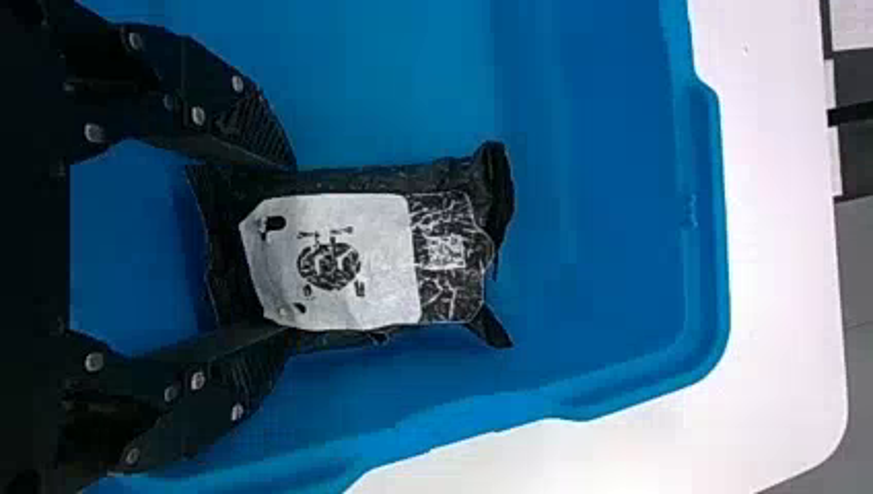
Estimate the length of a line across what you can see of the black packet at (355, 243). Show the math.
Real size ≈ 7.3 cm
Opposite edges: (350, 170), (363, 344)
Apparent size = √((363 - 350)² + (344 - 170)²) = 174 px
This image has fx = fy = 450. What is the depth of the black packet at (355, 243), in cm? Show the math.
Depth = focal length × real size / apparent size = 450 × 7.3 / 174 = 18.9 cm
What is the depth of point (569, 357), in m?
0.181
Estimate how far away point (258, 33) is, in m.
0.191
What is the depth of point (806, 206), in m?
0.294
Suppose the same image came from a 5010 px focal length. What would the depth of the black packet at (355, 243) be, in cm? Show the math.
Depth = focal length × real size / apparent size = 5010 × 7.3 / 174 = 210.2 cm
